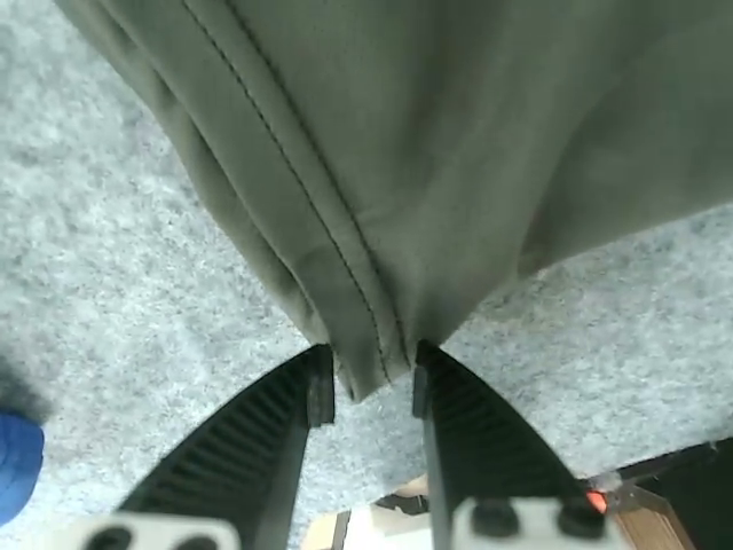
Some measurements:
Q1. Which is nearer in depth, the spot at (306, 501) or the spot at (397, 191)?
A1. The spot at (397, 191)

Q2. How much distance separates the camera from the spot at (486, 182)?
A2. 12.2 cm

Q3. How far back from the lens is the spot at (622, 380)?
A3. 19.4 cm

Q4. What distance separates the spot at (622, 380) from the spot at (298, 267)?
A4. 13.6 cm

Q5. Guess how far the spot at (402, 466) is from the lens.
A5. 20.2 cm

